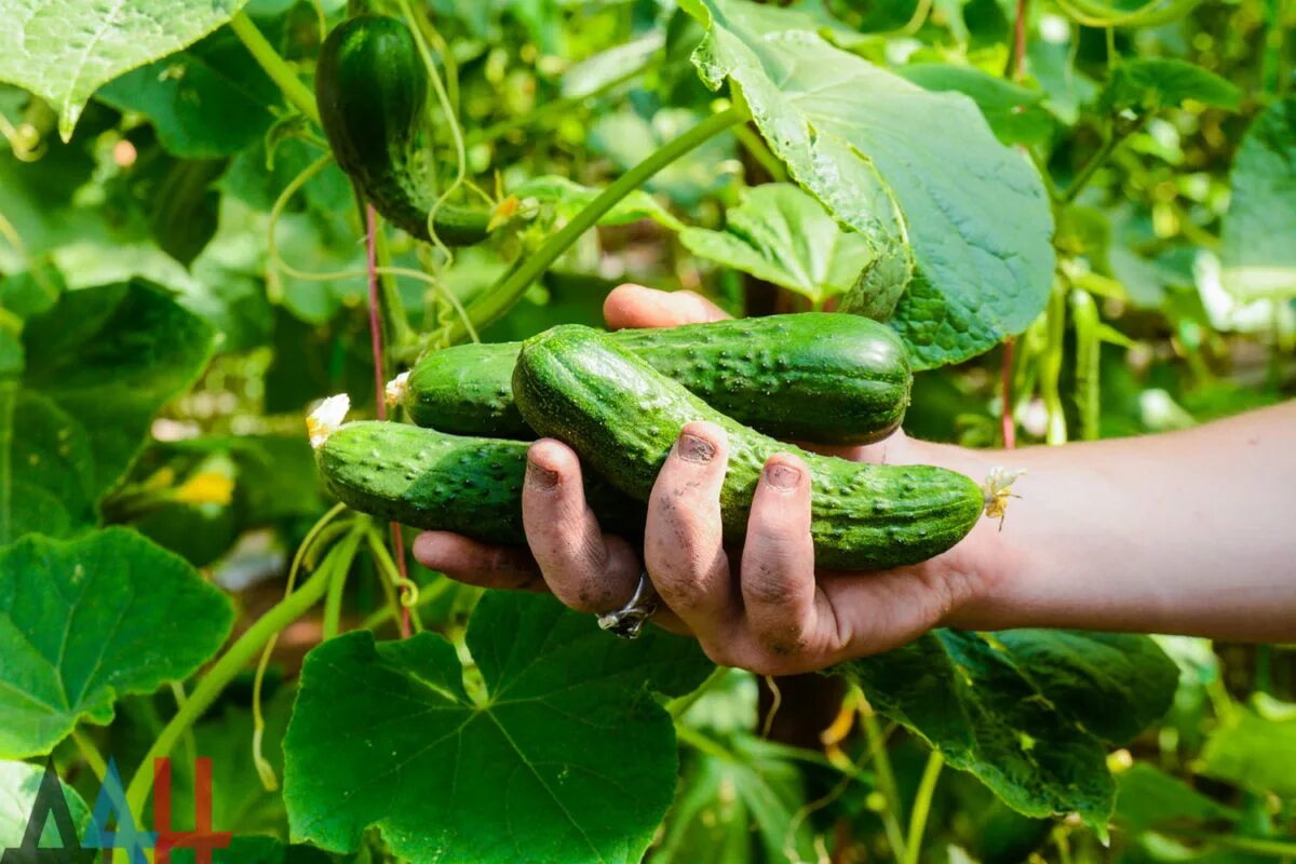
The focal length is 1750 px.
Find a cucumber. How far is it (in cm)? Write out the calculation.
Pixel: (714, 367)
Edge pixels: (403, 390), (908, 370)
Apparent span = √((908 - 403)² + (390 - 370)²) = 505 px
True span ≈ 12.7 cm
Distance from the camera = focal length × true span / apparent span = 1750 × 12.7 / 505 = 44.0 cm
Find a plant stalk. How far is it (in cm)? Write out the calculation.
Pixel: (588, 221)
Edge pixels: (449, 336), (734, 105)
Apparent span = √((734 - 449)² + (336 - 105)²) = 367 px
True span ≈ 10.2 cm
Distance from the camera = focal length × true span / apparent span = 1750 × 10.2 / 367 = 48.6 cm
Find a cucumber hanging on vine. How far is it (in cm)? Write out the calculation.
Pixel: (385, 125)
Edge pixels: (341, 25), (447, 245)
Apparent span = √((447 - 341)² + (245 - 25)²) = 244 px
True span ≈ 6.6 cm
Distance from the camera = focal length × true span / apparent span = 1750 × 6.6 / 244 = 47.3 cm
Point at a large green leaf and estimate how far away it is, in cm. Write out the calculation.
Pixel: (1024, 707)
Edge pixels: (835, 669), (1159, 715)
Apparent span = √((1159 - 835)² + (715 - 669)²) = 327 px
True span ≈ 9.6 cm
Distance from the camera = focal length × true span / apparent span = 1750 × 9.6 / 327 = 51.4 cm
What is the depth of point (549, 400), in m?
0.414
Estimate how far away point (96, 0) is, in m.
0.391
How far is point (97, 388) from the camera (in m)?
0.591
